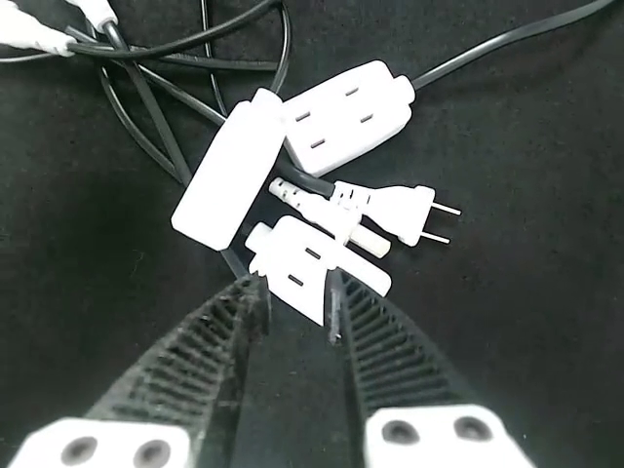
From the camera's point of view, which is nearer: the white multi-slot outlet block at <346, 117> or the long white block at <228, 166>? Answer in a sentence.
Comparing the white multi-slot outlet block at <346, 117> and the long white block at <228, 166>, the smaller distance from the camera belongs to the long white block.
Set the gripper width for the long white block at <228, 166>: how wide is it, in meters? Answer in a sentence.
The long white block at <228, 166> measures 0.021 meters across.
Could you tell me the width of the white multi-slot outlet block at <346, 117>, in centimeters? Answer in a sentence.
The span of the white multi-slot outlet block at <346, 117> from edge to edge is 3.1 centimeters.
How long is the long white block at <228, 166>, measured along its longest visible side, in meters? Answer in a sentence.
Judging from the image, the long white block at <228, 166> is about 0.057 meters long.
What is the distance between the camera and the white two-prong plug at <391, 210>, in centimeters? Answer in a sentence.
Measured from the camera, the white two-prong plug at <391, 210> is 17.1 centimeters away.
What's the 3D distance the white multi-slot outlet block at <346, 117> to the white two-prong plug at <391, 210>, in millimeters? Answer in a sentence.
As the crow flies, the white multi-slot outlet block at <346, 117> to the white two-prong plug at <391, 210> is 39 millimeters.
